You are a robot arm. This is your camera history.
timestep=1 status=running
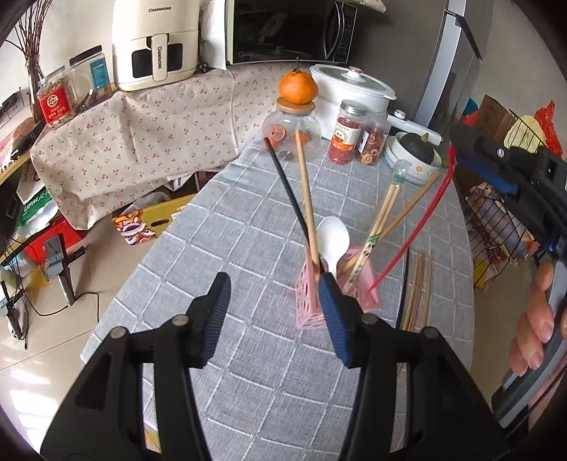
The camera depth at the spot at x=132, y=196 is 52 centimetres.
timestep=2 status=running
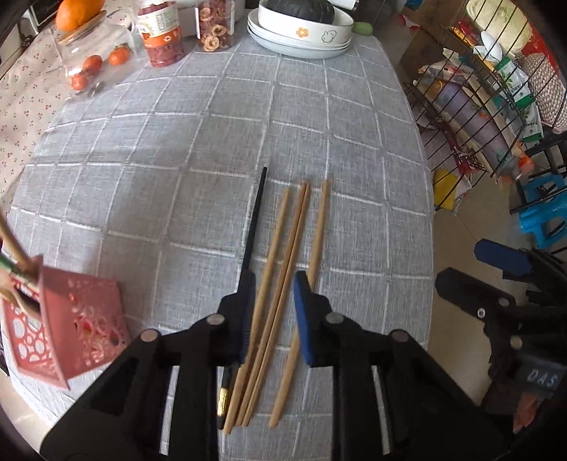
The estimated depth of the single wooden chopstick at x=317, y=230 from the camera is 18 centimetres.
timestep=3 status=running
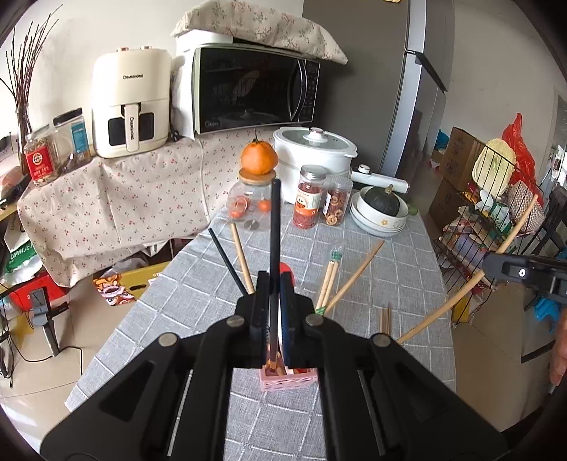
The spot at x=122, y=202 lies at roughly 49 centimetres from the camera.
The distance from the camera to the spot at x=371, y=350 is 6 centimetres.
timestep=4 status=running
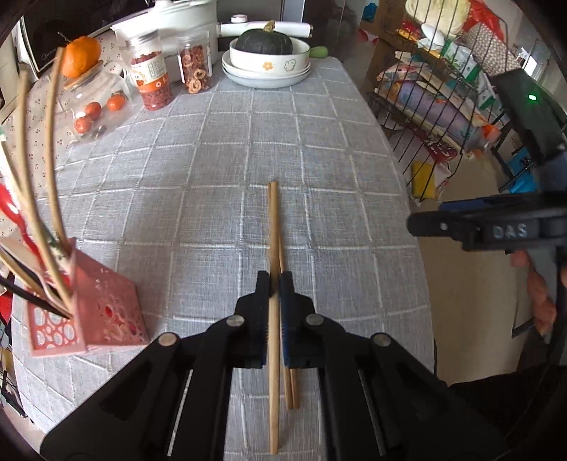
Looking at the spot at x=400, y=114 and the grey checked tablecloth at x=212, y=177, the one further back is the spot at x=400, y=114.
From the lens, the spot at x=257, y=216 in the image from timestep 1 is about 37 centimetres away.
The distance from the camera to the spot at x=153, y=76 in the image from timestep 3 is 39 centimetres.
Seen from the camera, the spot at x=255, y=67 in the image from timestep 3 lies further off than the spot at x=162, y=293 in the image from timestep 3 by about 16 centimetres.
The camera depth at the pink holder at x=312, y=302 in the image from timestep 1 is 19 centimetres.
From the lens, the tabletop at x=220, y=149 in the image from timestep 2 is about 20 centimetres away.
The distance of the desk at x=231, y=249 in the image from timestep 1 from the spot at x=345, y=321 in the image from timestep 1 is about 26 centimetres.
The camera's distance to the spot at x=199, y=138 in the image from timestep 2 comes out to 20 centimetres.
